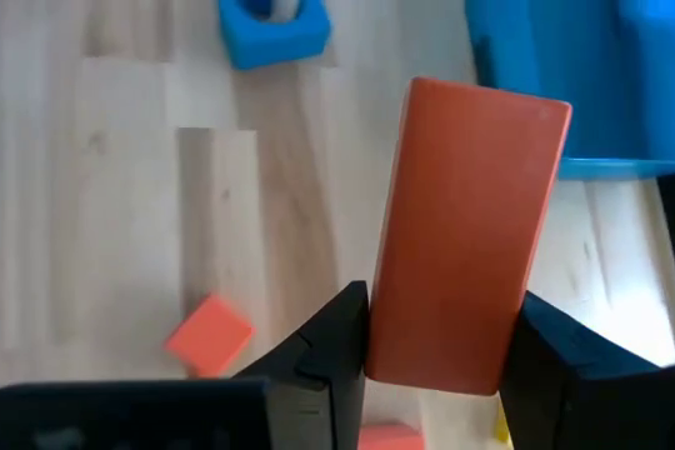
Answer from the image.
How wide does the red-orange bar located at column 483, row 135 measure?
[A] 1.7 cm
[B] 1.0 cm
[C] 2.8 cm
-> [C]
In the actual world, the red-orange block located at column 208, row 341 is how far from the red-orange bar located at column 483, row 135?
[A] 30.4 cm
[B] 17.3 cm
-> [B]
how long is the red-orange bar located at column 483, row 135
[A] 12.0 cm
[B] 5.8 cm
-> [B]
